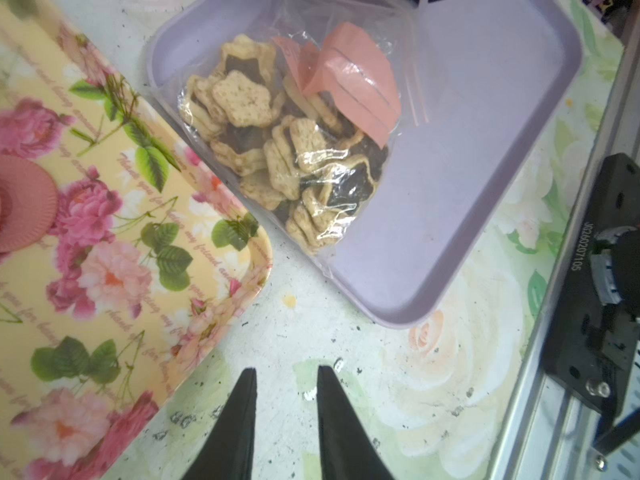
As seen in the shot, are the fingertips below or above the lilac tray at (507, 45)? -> below
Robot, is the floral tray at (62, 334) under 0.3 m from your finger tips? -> yep
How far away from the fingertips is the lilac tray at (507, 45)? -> approx 304 mm
